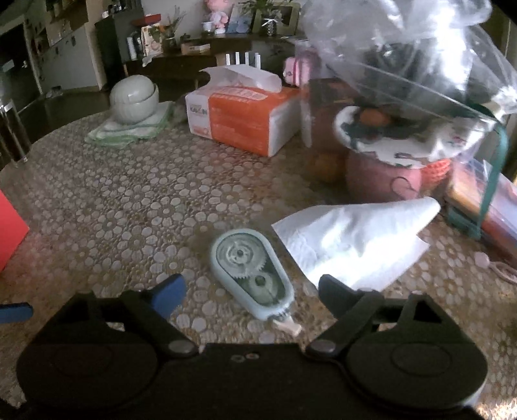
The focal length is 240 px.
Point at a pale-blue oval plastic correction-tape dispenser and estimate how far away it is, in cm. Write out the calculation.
Pixel: (250, 275)
Edges: (234, 298), (284, 270)
Apparent span = √((284 − 234)² + (298 − 270)²) = 57 px
True span ≈ 4.2 cm
Depth = focal length × true span / apparent span = 240 × 4.2 / 57 = 17.7 cm
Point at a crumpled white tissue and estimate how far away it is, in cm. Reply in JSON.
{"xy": [352, 239], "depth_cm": 17.7}
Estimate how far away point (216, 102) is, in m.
0.261
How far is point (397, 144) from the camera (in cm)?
16.6
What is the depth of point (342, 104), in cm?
20.4
